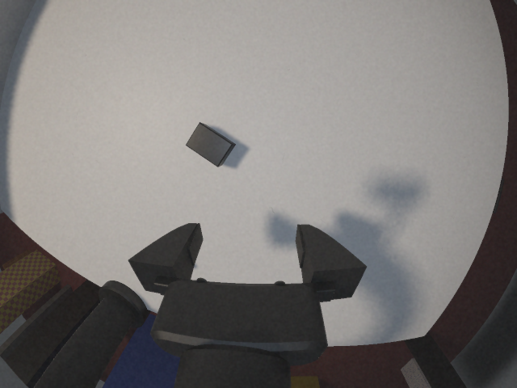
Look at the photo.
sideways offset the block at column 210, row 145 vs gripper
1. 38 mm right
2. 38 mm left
2.
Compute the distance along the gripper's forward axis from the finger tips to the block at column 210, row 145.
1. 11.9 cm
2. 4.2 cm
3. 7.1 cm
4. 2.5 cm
3.
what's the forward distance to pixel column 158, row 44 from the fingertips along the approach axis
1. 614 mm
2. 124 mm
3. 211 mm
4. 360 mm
2.
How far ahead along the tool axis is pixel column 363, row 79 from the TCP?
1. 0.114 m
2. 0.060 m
1.
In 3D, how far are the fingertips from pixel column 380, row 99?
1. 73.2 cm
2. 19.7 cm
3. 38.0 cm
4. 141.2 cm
2.
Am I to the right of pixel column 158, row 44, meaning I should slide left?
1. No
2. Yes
2.
